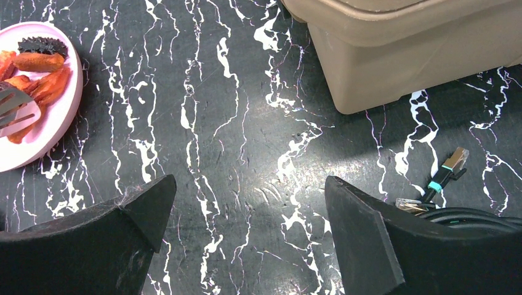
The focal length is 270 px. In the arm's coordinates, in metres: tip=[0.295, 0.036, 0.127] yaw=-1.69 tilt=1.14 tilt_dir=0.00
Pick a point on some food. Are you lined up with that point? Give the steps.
Food: at (29, 61)
Spot straight below the gripper: (280, 197)
Offset right in the picture ≈ -0.301 m
Offset up in the picture ≈ 0.169 m
Picture right, in the arm's axes = (cos(yaw), sin(yaw)) = (cos(-1.69), sin(-1.69)) = (-0.119, -0.993)
Picture up, in the arm's axes = (-sin(yaw), cos(yaw)) = (0.993, -0.119)
Move = offset right × picture right + offset up × picture up = -0.301 × (-0.119, -0.993) + 0.169 × (0.993, -0.119) = (0.204, 0.279) m
Goal = tip + move = (0.295, 0.036) + (0.204, 0.279) = (0.499, 0.315) m
Length of the move = √(0.204² + 0.279²) = 0.346 m
Lined up (within 0.02 m)? 0.346 ≥ 0.02, so no
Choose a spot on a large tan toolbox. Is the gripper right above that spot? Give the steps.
Large tan toolbox: at (394, 61)
Spot straight below the gripper: (280, 197)
Offset right in the picture ≈ 0.089 m
Offset up in the picture ≈ 0.074 m
Picture right, in the arm's axes = (cos(yaw), sin(yaw)) = (cos(-1.69), sin(-1.69)) = (-0.119, -0.993)
Picture up, in the arm's axes = (-sin(yaw), cos(yaw)) = (0.993, -0.119)
Move = offset right × picture right + offset up × picture up = 0.089 × (-0.119, -0.993) + 0.074 × (0.993, -0.119) = (0.063, -0.097) m
Goal = tip + move = (0.295, 0.036) + (0.063, -0.097) = (0.358, -0.061) m
Length of the move = √(0.063² + (-0.097)²) = 0.116 m
Lined up (within 0.02 m)? 0.116 ≥ 0.02, so no
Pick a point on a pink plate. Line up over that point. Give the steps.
Pink plate: at (18, 155)
Spot straight below the gripper: (280, 197)
Offset right in the picture ≈ -0.323 m
Offset up in the picture ≈ 0.058 m
Picture right, in the arm's axes = (cos(yaw), sin(yaw)) = (cos(-1.69), sin(-1.69)) = (-0.119, -0.993)
Picture up, in the arm's axes = (-sin(yaw), cos(yaw)) = (0.993, -0.119)
Move = offset right × picture right + offset up × picture up = -0.323 × (-0.119, -0.993) + 0.058 × (0.993, -0.119) = (0.096, 0.314) m
Goal = tip + move = (0.295, 0.036) + (0.096, 0.314) = (0.391, 0.350) m
Length of the move = √(0.096² + 0.314²) = 0.328 m
Lined up already (within 0.02 m)? 0.328 ≥ 0.02, so no
